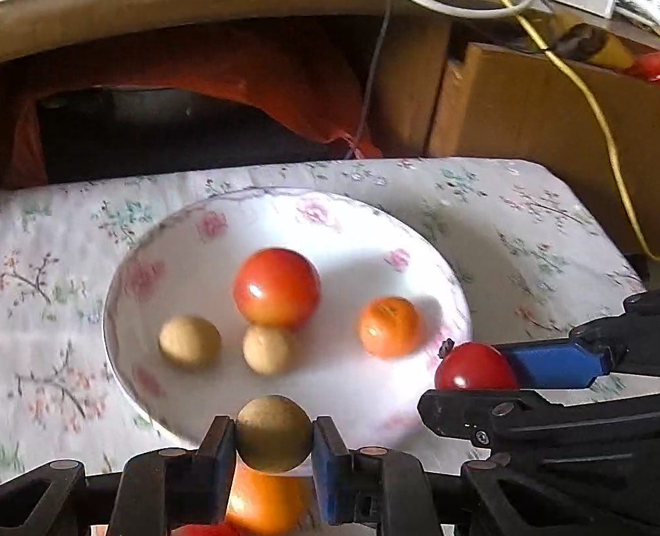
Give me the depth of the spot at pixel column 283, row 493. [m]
0.177m, roughly.

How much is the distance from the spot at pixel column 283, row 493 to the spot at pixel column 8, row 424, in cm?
The distance is about 14.2cm.

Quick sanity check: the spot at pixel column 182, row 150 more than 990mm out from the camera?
No

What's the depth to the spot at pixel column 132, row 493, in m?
About 0.077m.

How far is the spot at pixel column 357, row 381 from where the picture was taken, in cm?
Roughly 24.1cm from the viewpoint.

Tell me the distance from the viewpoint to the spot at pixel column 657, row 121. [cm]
It's roughly 42.9cm from the lens.

